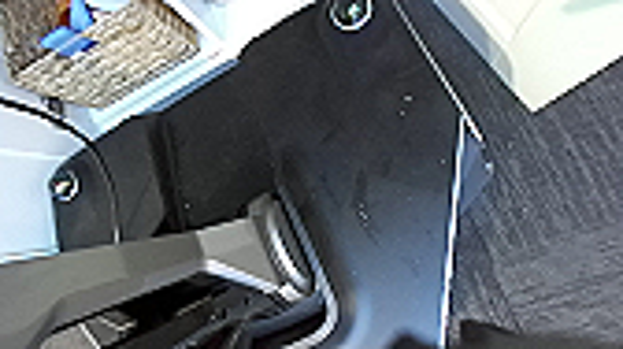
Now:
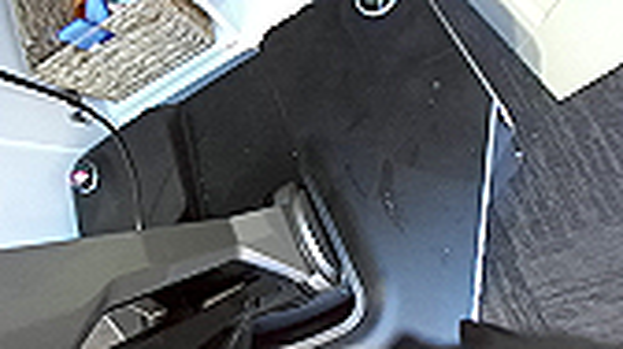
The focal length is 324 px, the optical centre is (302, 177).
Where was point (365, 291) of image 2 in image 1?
[337, 301]
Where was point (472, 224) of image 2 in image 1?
[442, 235]
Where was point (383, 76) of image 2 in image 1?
[358, 89]
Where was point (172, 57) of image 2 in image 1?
[157, 65]
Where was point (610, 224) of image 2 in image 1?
[582, 232]
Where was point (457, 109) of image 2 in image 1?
[428, 122]
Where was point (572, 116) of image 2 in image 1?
[546, 128]
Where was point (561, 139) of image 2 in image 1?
[535, 150]
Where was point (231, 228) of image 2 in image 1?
[198, 241]
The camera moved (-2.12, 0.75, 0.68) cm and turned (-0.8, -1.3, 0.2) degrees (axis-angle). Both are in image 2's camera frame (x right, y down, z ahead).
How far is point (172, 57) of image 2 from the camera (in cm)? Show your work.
In image 1: (157, 65)
Lens distortion: small
With the camera's turn undone = (157, 65) rotated by (0.8, 1.3, -0.2) degrees = (165, 62)
Disparity in x = 165 - 172 = -7 px, too small to triangulate
Depth ≈ 69.8 cm
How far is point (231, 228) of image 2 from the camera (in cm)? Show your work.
In image 1: (198, 241)
Lens distortion: small
With the camera's turn undone = (198, 241) rotated by (0.8, 1.3, -0.2) degrees = (207, 236)
Disparity in x = 207 - 231 = -24 px
Pixels from centre = 207 - 302 = -95 px
Depth = (focal length · move right - pixels from centre · move ahead) / disparity = (324 · (-2.12) - (-95) · 0.68) / (-24) = (-686.88 - (-64.6)) / (-24) = -622.28 / (-24) = 25.9 cm
